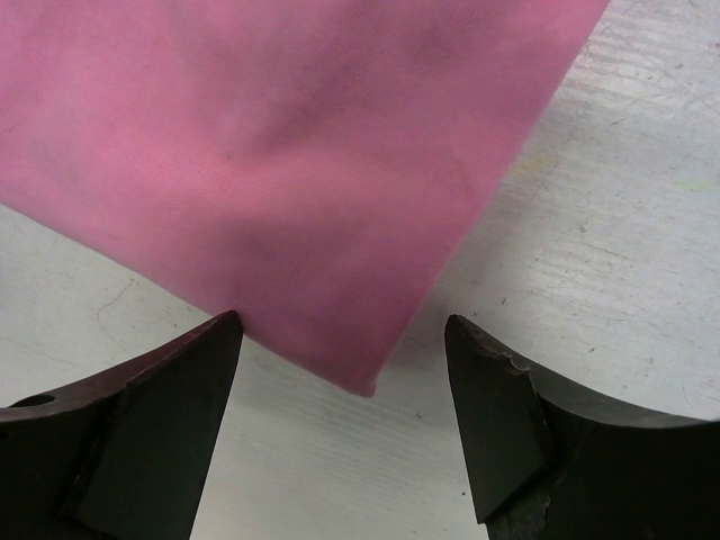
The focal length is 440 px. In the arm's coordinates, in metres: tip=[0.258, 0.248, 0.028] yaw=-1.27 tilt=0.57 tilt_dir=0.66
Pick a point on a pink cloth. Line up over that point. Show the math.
Pink cloth: at (288, 160)
Where the gripper would land: (348, 313)
Error right in the picture ≈ -0.019 m
Error up in the picture ≈ 0.053 m
Picture right, in the arm's axes = (cos(yaw), sin(yaw)) = (cos(-1.27), sin(-1.27)) = (0.296, -0.955)
Picture up, in the arm's axes = (-sin(yaw), cos(yaw)) = (0.955, 0.296)
Move = error right × picture right + error up × picture up = -0.019 × (0.296, -0.955) + 0.053 × (0.955, 0.296) = (0.045, 0.034) m
Goal = tip + move = (0.258, 0.248) + (0.045, 0.034) = (0.303, 0.282) m
Length of the move = √(0.045² + 0.034²) = 0.056 m
Already lined up (within 0.02 m)? 0.056 ≥ 0.02, so no
